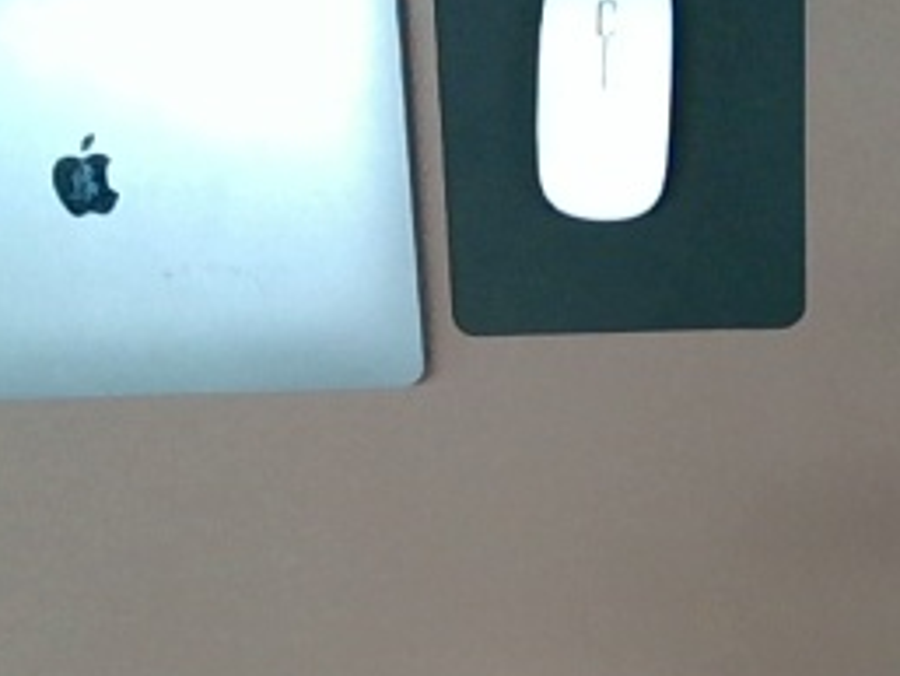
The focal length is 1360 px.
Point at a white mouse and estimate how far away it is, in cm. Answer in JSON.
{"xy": [611, 15], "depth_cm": 57.9}
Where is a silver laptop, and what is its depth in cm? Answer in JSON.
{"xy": [82, 162], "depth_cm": 62.1}
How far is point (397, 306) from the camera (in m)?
0.628
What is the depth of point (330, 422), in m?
0.650
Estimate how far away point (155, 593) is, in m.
0.676
